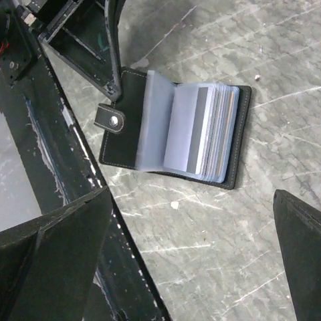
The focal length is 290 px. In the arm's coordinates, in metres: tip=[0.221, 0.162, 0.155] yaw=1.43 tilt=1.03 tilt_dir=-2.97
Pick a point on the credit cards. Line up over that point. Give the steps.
Credit cards: at (207, 127)
Going straight down, the gripper lands at: (265, 189)
Gap right in the picture ≈ -0.051 m
Gap up in the picture ≈ 0.061 m
Picture right, in the arm's axes = (cos(yaw), sin(yaw)) = (cos(1.43), sin(1.43)) = (0.140, 0.990)
Picture up, in the arm's axes = (-sin(yaw), cos(yaw)) = (-0.990, 0.140)
Move = gap right × picture right + gap up × picture up = -0.051 × (0.140, 0.990) + 0.061 × (-0.990, 0.140) = (-0.068, -0.042) m
Goal = tip + move = (0.221, 0.162) + (-0.068, -0.042) = (0.153, 0.120) m
Distance to move = √((-0.068)² + (-0.042)²) = 0.080 m
Lined up to begin with (within 0.02 m)? 0.080 ≥ 0.02, so no
